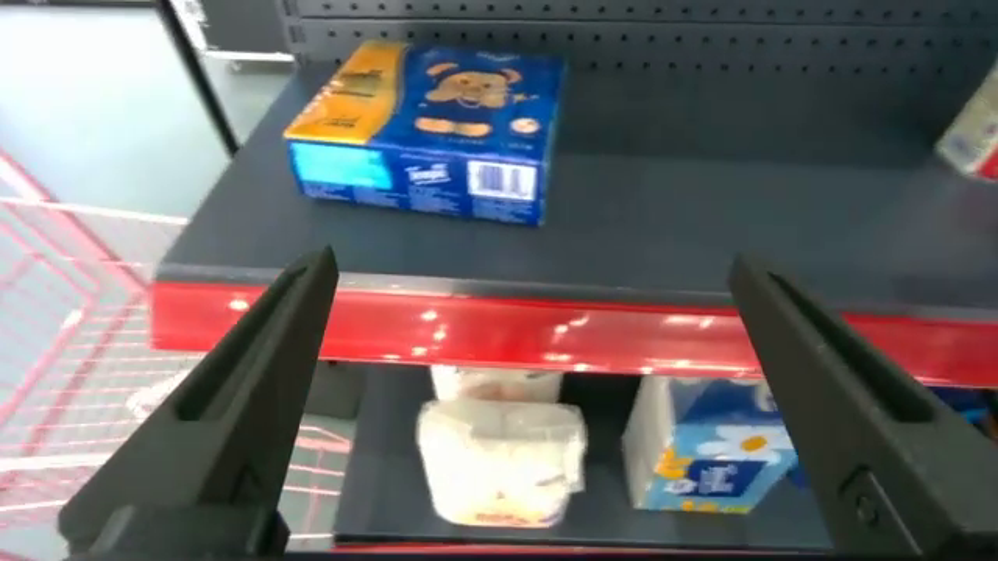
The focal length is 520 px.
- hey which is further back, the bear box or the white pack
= white pack
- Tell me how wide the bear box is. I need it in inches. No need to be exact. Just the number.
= 6
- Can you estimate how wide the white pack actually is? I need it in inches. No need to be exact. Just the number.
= 7
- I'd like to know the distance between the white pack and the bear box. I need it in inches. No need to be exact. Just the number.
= 13
